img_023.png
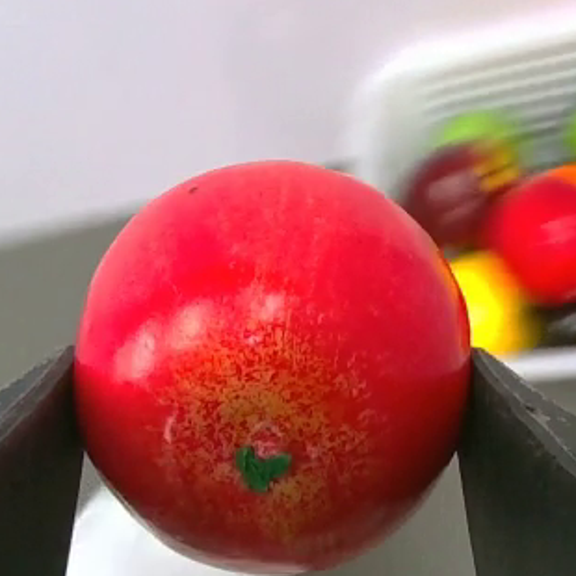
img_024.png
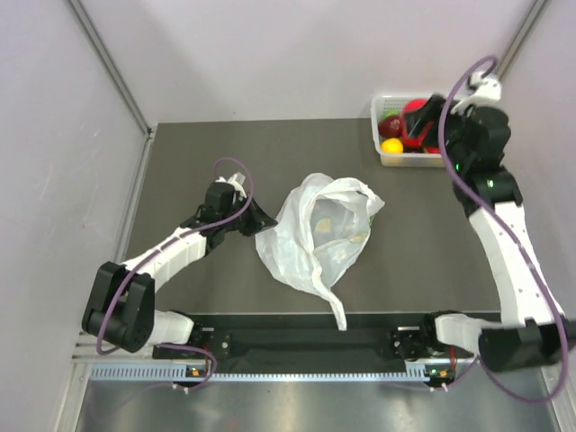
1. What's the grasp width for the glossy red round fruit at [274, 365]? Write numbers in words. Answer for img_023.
seven centimetres
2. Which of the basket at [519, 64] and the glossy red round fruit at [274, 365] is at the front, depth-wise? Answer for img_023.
the glossy red round fruit
